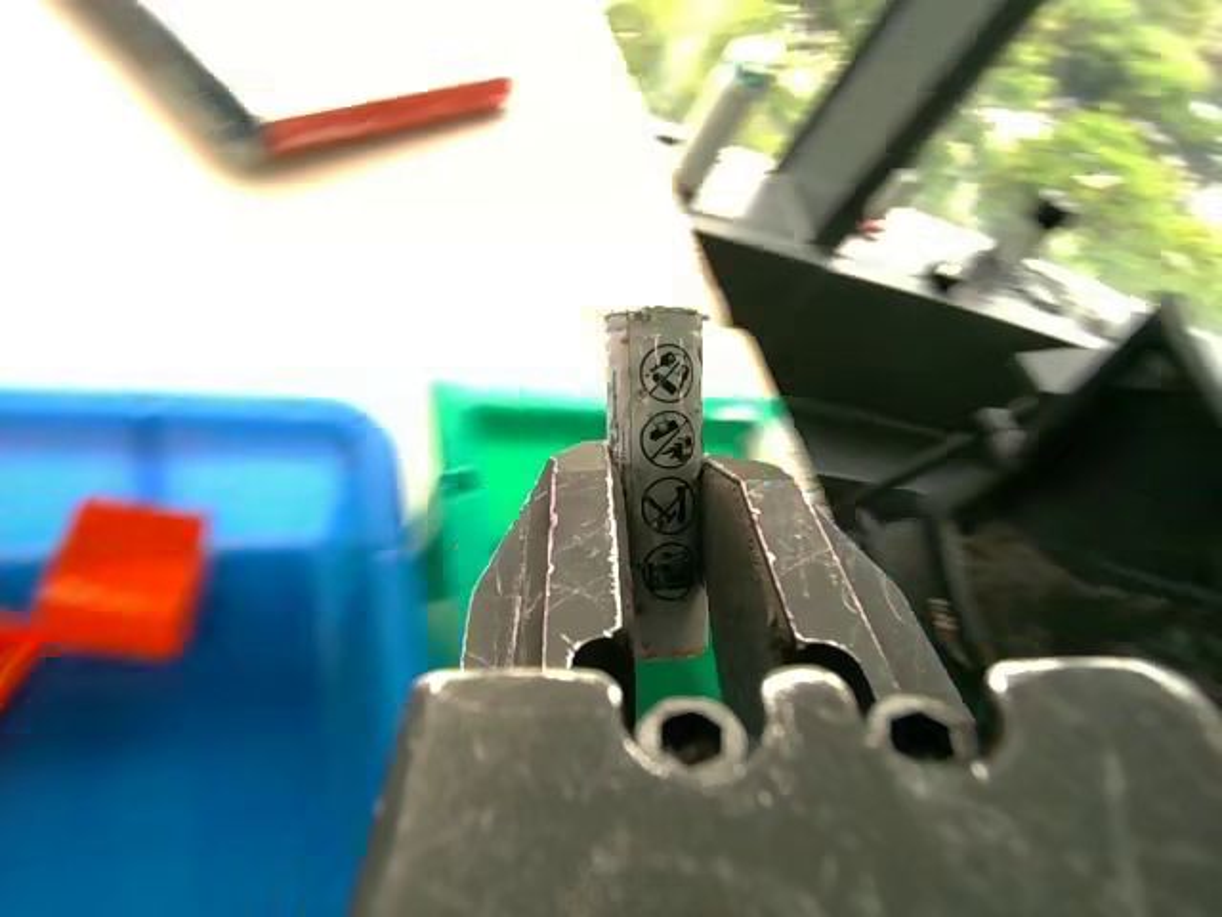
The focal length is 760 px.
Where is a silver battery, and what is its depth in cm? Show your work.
Location: (655, 358)
Endpoints: (655, 308), (657, 656)
Size in the image = √((657 - 655)² + (656 - 308)²) = 348 px
Actual size ≈ 4.6 cm
Distance = focal length · actual size / size in the image = 760 · 4.6 / 348 = 10.0 cm
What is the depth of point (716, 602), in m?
0.088
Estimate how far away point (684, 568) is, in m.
0.097
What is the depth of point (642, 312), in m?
0.096
